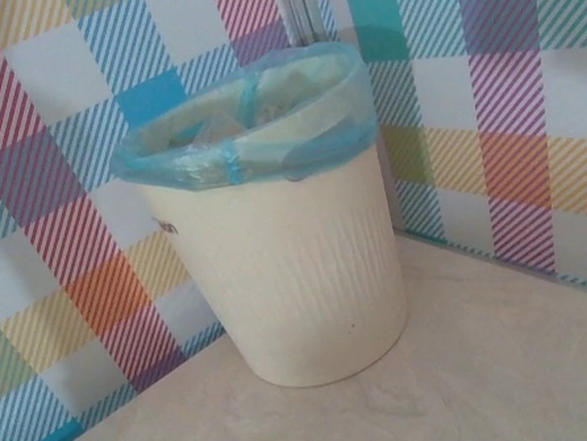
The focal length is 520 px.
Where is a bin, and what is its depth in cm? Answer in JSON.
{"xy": [291, 273], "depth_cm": 49.2}
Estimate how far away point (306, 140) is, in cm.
42.7
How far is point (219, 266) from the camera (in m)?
0.499
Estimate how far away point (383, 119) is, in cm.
73.2
